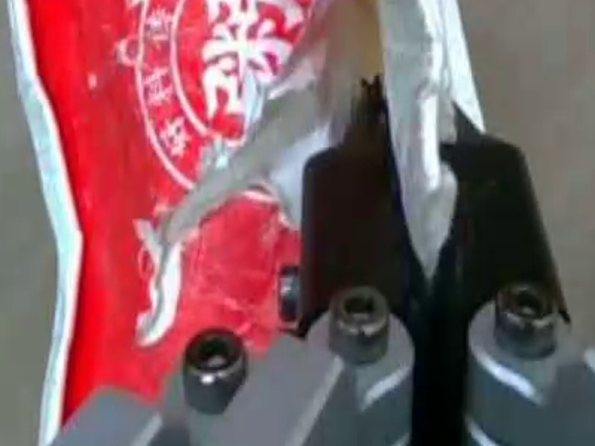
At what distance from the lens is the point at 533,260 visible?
4.14 inches

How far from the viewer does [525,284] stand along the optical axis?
10.0cm

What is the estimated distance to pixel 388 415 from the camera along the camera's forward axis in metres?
0.09

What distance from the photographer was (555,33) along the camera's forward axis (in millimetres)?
267

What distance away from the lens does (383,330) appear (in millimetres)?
95

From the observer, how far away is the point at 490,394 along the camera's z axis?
0.09 meters

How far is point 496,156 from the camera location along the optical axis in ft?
0.39

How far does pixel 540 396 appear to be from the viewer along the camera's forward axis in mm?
90
